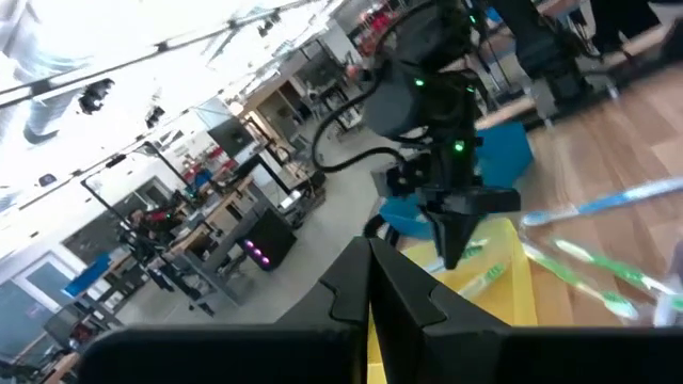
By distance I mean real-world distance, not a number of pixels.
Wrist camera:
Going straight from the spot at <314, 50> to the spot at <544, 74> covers 5.851 m.
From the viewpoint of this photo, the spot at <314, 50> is 5.963 m away.
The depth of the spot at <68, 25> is 3.003 m.
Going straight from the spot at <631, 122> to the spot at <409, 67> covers 0.439 m.
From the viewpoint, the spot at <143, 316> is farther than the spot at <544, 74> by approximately 4.269 m.
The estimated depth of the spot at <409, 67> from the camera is 0.328 m.
